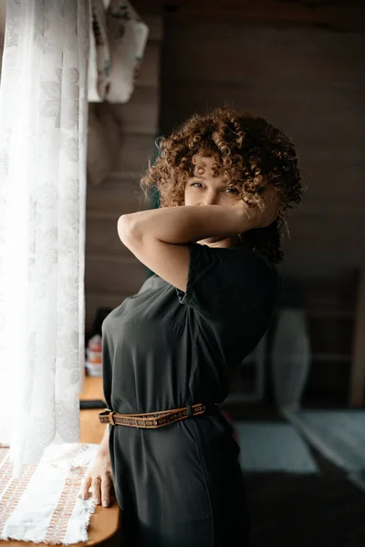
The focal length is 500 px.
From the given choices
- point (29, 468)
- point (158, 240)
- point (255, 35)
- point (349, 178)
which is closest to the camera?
point (158, 240)

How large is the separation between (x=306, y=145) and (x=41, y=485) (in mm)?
2550

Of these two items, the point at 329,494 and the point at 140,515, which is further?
the point at 329,494

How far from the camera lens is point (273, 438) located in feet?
9.87

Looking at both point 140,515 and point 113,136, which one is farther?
point 113,136

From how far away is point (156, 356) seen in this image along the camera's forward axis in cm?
90

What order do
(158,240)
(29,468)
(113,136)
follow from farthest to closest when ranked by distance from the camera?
(113,136) → (29,468) → (158,240)

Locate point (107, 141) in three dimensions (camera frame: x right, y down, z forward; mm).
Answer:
(-321, -562, 2129)

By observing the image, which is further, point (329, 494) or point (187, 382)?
point (329, 494)

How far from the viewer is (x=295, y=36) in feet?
8.73

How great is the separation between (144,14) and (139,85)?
35 centimetres

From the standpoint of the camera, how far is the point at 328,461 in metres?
2.80

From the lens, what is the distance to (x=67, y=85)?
0.91 metres

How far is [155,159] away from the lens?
1210 millimetres

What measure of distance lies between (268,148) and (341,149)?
7.61 feet

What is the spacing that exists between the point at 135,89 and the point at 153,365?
175 cm

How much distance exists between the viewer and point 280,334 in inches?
135

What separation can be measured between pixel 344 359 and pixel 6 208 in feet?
10.2

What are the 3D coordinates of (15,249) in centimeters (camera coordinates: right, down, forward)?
(-28, -4, 85)

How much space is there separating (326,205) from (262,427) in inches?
58.5

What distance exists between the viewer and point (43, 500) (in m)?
0.91

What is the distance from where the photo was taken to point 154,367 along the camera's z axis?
90cm

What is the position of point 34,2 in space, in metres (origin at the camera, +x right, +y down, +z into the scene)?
(-0.26, -0.47, 0.86)
